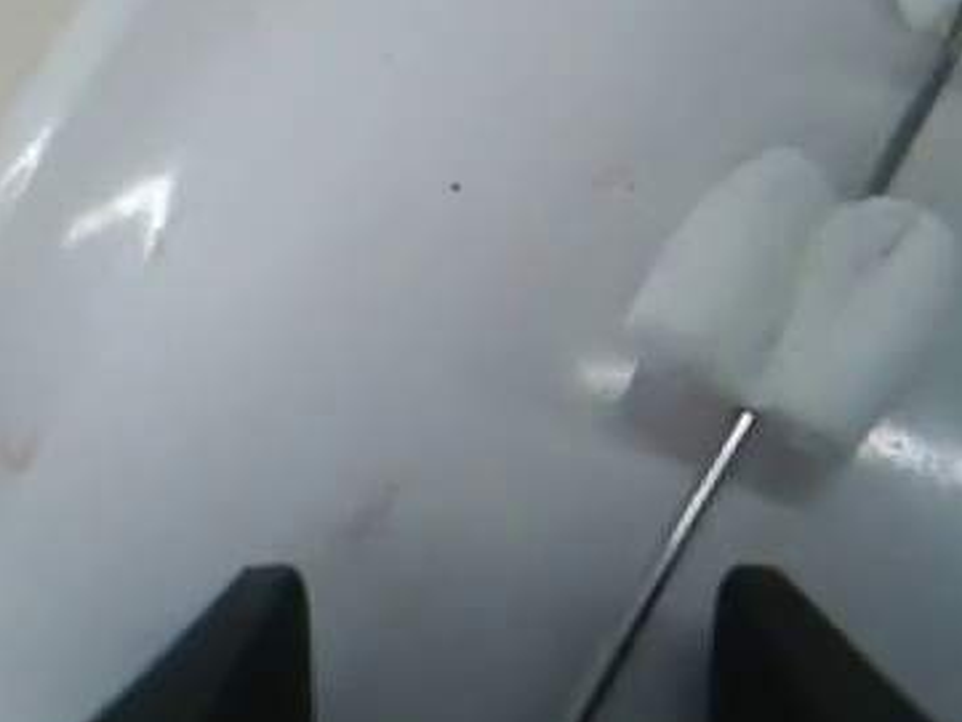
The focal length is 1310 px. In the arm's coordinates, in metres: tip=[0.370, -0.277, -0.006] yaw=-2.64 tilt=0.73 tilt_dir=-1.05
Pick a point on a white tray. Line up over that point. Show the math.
White tray: at (278, 281)
Spot straight below the gripper: (522, 671)
Gap right in the picture ≈ -0.026 m
Gap up in the picture ≈ 0.042 m
Picture right, in the arm's axes = (cos(yaw), sin(yaw)) = (cos(-2.64), sin(-2.64)) = (-0.877, -0.481)
Picture up, in the arm's axes = (-sin(yaw), cos(yaw)) = (0.481, -0.877)
Move = gap right × picture right + gap up × picture up = -0.026 × (-0.877, -0.481) + 0.042 × (0.481, -0.877) = (0.043, -0.024) m
Target = tip + move = (0.370, -0.277) + (0.043, -0.024) = (0.413, -0.301) m
Distance to move = √(0.043² + (-0.024)²) = 0.049 m
Lined up before moving (within 0.02 m)? 0.049 ≥ 0.02, so no
